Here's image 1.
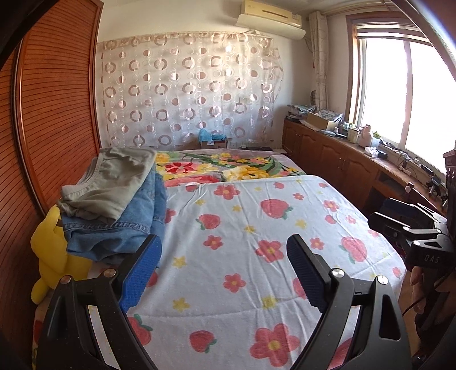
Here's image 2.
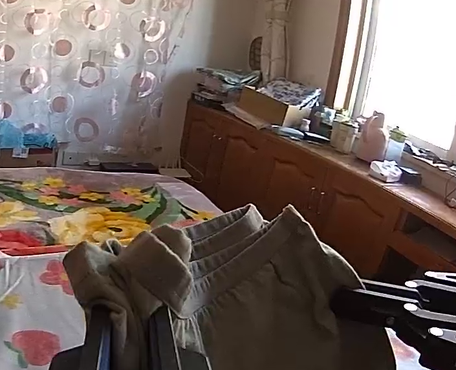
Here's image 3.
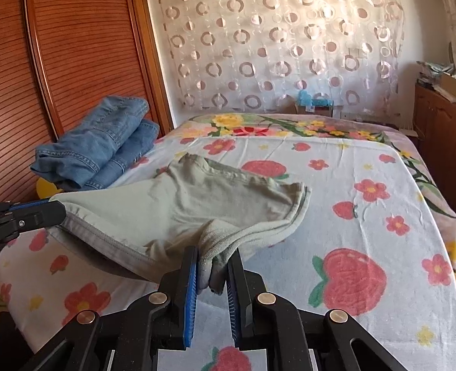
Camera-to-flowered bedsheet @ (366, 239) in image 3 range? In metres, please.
0.24 meters
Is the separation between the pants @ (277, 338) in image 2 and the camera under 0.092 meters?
no
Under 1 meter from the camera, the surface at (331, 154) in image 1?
no
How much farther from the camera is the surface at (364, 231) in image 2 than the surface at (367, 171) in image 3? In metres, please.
1.29 meters
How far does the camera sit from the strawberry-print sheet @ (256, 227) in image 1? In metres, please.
0.37 meters
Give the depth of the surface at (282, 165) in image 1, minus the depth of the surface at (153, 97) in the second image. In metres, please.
-0.95 meters
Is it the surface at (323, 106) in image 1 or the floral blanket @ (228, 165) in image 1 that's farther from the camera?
the surface at (323, 106) in image 1
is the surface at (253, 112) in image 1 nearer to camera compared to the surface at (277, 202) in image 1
no
